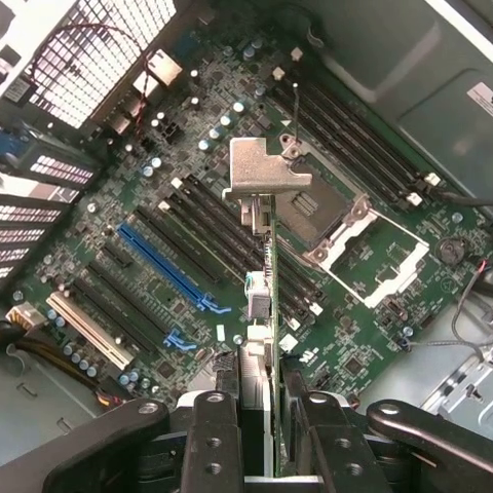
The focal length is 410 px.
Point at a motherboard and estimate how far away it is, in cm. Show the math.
Position in the image: (152, 256)
Opposite edges: (120, 384), (370, 111)
Span in pixels = sqrt((370 - 120)^2 + (384 - 111)^2) = 370 px
Real span ≈ 30.5 cm
Depth = focal length * real span / span in pixels = 410 * 30.5 / 370 = 33.8 cm
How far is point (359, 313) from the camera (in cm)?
33.4
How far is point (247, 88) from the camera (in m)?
0.33
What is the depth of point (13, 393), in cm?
27.9
